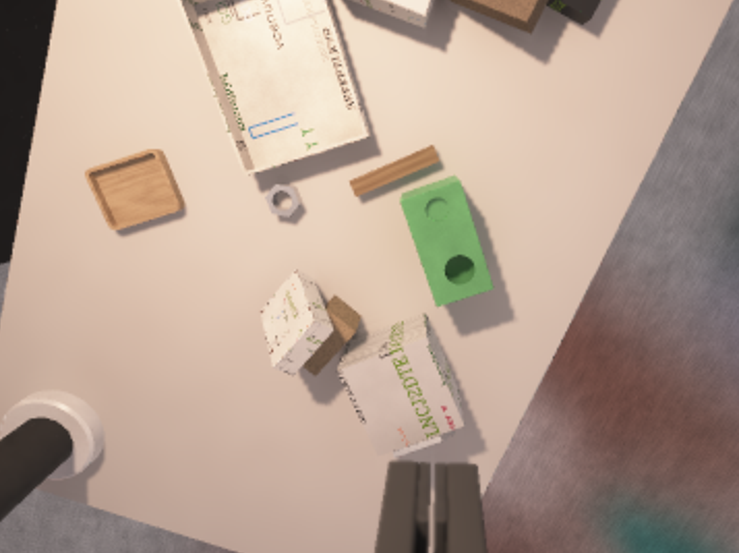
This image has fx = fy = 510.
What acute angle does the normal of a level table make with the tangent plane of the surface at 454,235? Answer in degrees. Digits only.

90

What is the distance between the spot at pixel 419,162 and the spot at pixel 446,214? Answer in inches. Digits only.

2

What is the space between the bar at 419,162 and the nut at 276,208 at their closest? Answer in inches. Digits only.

2

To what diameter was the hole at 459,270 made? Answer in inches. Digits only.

1

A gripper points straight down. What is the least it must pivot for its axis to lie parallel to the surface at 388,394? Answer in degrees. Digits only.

90

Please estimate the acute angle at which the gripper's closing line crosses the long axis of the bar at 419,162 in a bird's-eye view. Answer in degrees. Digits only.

23

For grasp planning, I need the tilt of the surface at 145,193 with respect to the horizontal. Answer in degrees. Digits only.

0

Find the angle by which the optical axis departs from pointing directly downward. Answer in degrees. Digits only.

16

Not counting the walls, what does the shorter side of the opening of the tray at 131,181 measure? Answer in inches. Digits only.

2

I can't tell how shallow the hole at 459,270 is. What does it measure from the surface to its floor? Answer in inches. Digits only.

1

